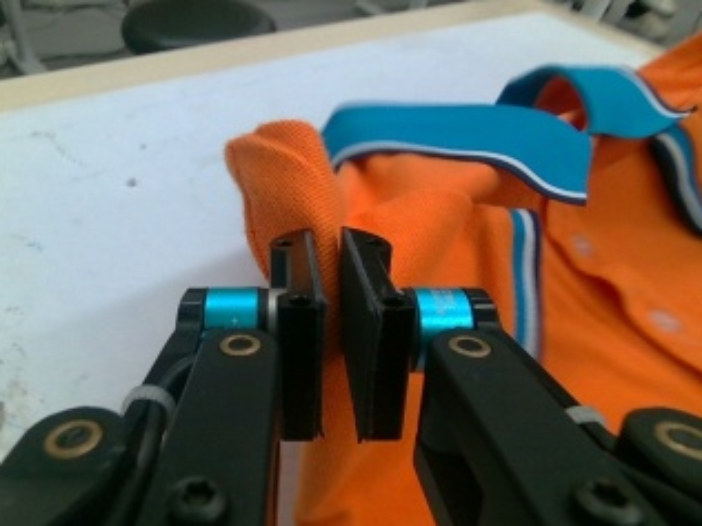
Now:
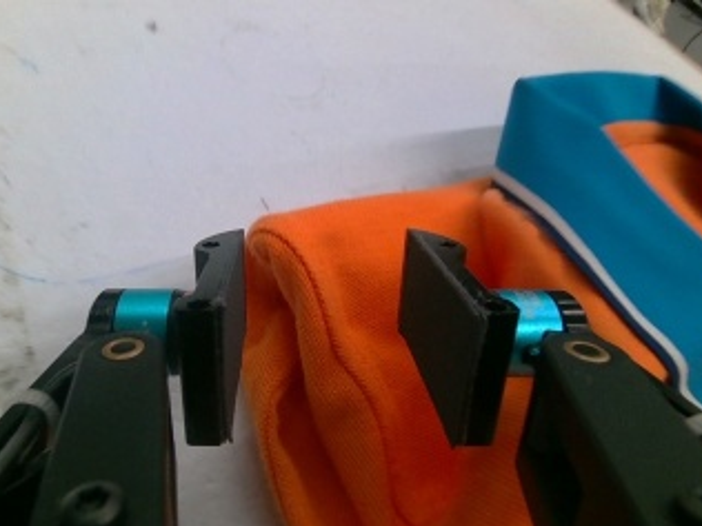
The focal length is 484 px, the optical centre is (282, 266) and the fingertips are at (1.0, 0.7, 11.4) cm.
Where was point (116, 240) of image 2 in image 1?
[111, 384]
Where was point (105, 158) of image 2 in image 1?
[99, 313]
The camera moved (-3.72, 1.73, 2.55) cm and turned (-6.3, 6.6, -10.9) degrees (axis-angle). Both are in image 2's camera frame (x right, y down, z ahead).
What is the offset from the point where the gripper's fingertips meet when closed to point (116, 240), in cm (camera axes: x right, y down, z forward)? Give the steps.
Match in image 1: (111, 384)
Lens distortion: small
Without the rotation = (111, 384) rotated by (6.3, -6.6, 10.9) degrees = (34, 293)
Disparity in x = 34 - 116 = -82 px
Pixels from centre = 34 - 282 = -248 px
Depth = (focal length * move right - pixels from centre * move ahead) / disparity = (484 * (-3.72) - (-248) * 2.55) / (-82) = (-1800.48 - (-632.4)) / (-82) = -1168.08 / (-82) = 14.2 cm
Right of the camera = (x - centre x) * depth / focal length = (116 - 282) * 14.2 / 484 = -4.9 cm
Down from the camera = (y - centre y) * depth / focal length = (240 - 266) * 14.2 / 484 = -0.8 cm
Offset = (right, down, depth) - fingertips = (-4.9, -0.8, 14.2) - (1.0, 0.7, 11.4) = (-5.9, -1.5, 2.8) cm
Between the fingers? no
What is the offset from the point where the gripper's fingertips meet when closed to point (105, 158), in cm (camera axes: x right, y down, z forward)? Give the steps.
Match in image 1: (99, 313)
Lens distortion: small
Without the rotation = (99, 313) rotated by (6.3, -6.6, 10.9) degrees = (32, 218)
Disparity in x = 32 - 105 = -73 px
Pixels from centre = 32 - 282 = -250 px
Depth = (focal length * move right - pixels from centre * move ahead) / disparity = (484 * (-3.72) - (-250) * 2.55) / (-73) = (-1800.48 - (-637.5)) / (-73) = -1162.98 / (-73) = 15.9 cm
Right of the camera = (x - centre x) * depth / focal length = (105 - 282) * 15.9 / 484 = -5.8 cm
Down from the camera = (y - centre y) * depth / focal length = (158 - 266) * 15.9 / 484 = -3.5 cm
Offset = (right, down, depth) - fingertips = (-5.8, -3.5, 15.9) - (1.0, 0.7, 11.4) = (-6.8, -4.2, 4.5) cm
Between the fingers? no
